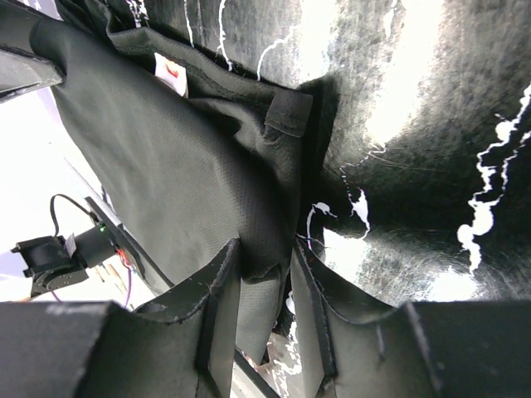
For a person standing where the camera is and facing the same way, which hand, right or left, is nearer to the white label at (x=172, y=74)? Answer: left
To set a sponge in the same half of the image as the white label at (x=172, y=74), should the robot put it in the right or left half? Answer: left
